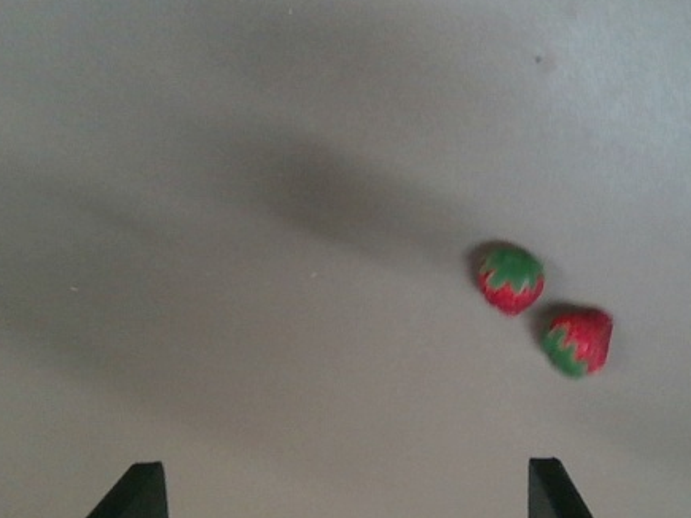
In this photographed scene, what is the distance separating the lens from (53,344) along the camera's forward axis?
1.226ft

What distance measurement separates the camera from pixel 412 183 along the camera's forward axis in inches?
11.79

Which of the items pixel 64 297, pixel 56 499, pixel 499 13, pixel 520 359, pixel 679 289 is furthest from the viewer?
pixel 56 499

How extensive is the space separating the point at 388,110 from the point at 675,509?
26.7 cm

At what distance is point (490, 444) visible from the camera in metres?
0.338

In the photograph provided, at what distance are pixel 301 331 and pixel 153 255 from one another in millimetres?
90

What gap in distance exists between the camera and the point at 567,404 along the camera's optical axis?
321mm

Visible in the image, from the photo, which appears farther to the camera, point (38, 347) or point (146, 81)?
point (38, 347)

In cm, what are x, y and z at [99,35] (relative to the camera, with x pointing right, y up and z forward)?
(-12.0, 10.9, 30.5)

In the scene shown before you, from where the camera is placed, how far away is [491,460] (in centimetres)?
34.1

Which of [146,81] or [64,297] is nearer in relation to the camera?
[146,81]

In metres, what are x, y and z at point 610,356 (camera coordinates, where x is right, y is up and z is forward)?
(0.136, -0.050, 0.307)

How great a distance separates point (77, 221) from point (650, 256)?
0.298 meters

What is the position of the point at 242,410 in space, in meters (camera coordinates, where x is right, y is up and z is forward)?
(-0.059, -0.088, 0.364)

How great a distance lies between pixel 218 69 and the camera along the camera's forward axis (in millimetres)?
299

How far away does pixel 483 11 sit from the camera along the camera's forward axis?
266 mm

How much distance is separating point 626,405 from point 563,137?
0.480 ft

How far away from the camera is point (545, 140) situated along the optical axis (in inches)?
11.00

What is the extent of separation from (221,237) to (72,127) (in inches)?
3.72

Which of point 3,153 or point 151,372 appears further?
point 151,372

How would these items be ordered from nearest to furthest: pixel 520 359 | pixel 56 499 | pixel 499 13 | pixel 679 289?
pixel 499 13 → pixel 679 289 → pixel 520 359 → pixel 56 499

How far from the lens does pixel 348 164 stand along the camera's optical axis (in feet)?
0.994

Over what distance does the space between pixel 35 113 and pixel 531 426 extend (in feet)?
1.016
